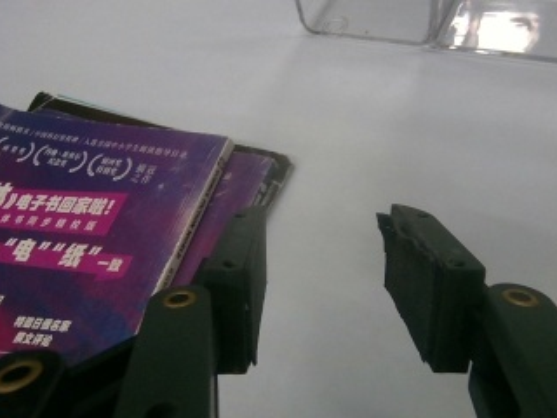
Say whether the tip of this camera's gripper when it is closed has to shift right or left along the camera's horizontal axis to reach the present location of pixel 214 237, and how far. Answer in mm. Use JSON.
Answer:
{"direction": "left", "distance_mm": 40}

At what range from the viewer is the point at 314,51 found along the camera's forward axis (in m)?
0.219

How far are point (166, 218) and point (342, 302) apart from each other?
0.084 meters

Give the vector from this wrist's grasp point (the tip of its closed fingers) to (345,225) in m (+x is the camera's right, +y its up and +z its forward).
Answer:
(0.015, 0.000, 0.048)

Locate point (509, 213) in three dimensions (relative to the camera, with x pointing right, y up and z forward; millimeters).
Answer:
(89, -2, 143)

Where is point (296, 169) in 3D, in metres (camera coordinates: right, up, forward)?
(0.009, 0.019, 0.182)

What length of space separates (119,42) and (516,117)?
268 millimetres

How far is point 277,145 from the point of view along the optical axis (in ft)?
0.632

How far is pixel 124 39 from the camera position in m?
0.286

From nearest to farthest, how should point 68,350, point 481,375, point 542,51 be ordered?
1. point 481,375
2. point 68,350
3. point 542,51

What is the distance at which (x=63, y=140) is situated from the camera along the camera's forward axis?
213 mm

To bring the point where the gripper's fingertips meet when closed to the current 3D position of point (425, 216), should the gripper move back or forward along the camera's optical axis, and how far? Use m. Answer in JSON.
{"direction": "back", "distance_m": 0.020}

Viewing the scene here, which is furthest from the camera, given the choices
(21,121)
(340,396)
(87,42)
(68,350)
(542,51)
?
(87,42)

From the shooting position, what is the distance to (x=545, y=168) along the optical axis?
146 millimetres

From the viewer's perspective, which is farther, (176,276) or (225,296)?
(176,276)

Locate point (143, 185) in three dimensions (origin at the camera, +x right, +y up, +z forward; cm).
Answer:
(-6.4, 1.1, 18.2)

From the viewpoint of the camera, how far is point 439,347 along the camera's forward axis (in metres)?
0.074

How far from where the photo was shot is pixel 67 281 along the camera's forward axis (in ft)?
0.552

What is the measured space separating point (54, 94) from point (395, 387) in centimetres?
28.4

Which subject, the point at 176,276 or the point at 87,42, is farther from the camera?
the point at 87,42

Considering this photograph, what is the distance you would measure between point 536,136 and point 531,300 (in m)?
0.119

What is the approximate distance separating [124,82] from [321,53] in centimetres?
13.5

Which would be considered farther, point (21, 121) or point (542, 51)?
point (21, 121)

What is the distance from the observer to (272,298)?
154 mm

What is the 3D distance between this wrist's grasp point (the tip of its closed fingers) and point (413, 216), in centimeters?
2.8

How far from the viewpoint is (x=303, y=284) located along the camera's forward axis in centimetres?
15.3

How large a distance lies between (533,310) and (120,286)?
0.147 m
